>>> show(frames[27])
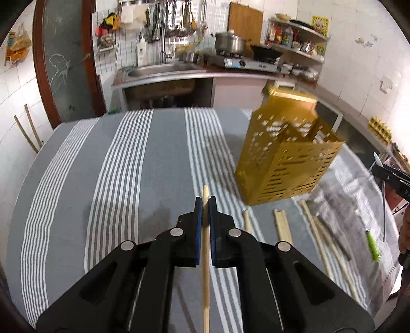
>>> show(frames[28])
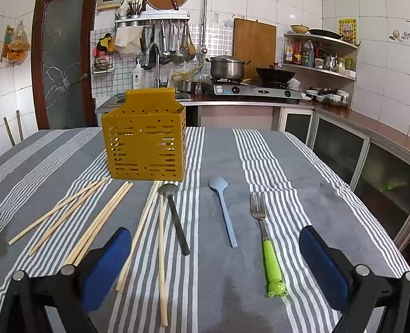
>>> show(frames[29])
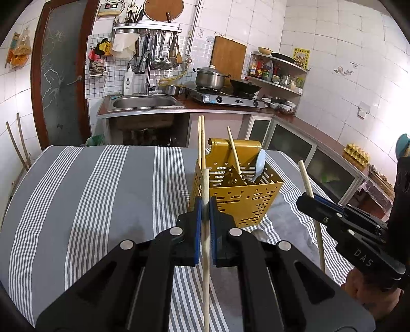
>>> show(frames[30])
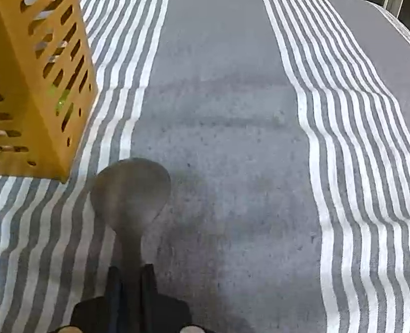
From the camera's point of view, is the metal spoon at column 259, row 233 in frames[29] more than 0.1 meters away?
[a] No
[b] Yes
b
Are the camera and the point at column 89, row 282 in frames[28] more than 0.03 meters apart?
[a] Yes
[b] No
a
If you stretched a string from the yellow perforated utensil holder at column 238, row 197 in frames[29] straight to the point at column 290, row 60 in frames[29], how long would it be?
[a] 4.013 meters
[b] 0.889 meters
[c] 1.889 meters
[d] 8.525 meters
c
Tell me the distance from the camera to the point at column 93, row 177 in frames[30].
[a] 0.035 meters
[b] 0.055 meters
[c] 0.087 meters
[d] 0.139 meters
d
